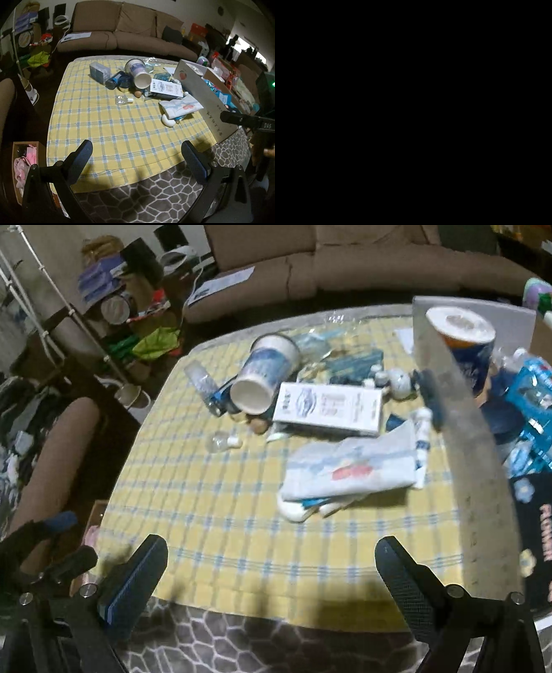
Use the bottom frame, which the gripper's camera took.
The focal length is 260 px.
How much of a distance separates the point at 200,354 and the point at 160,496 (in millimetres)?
377

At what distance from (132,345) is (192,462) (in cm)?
143.4

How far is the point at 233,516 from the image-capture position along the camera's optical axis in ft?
0.961

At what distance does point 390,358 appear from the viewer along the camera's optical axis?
0.377 meters

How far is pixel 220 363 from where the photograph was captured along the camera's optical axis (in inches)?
20.20

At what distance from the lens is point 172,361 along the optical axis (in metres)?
1.323

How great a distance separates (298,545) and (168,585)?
16.9cm

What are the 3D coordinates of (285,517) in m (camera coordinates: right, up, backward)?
(0.010, -0.074, -0.268)

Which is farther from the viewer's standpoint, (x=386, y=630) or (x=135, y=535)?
(x=135, y=535)

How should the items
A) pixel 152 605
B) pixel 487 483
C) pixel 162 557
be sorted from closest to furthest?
pixel 162 557
pixel 487 483
pixel 152 605

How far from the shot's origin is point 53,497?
0.557 m

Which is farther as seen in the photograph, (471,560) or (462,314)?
(462,314)

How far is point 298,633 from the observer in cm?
19.5

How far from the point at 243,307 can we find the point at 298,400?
831 mm

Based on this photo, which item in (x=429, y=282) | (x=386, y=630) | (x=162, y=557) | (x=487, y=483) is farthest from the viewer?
(x=429, y=282)

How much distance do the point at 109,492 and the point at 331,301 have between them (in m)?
1.120

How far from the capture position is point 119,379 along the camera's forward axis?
3.706 feet

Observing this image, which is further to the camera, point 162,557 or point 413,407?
point 413,407

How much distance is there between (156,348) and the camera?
3.974 ft

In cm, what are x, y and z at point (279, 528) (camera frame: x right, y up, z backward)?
(0.4, -8.5, -26.7)

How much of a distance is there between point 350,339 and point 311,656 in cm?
48.6

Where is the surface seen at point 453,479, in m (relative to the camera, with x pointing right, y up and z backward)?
(0.195, -0.031, -0.231)

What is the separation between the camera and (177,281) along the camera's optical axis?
37.51 inches
